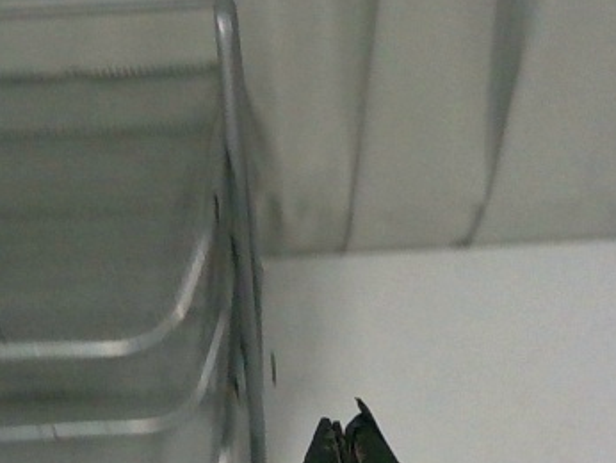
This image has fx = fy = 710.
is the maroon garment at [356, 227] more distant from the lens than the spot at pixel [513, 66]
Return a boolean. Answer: I'd need a view that shows the maroon garment, and this one doesn't.
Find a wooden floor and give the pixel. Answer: I can't tell, because I don't see any wooden floor.
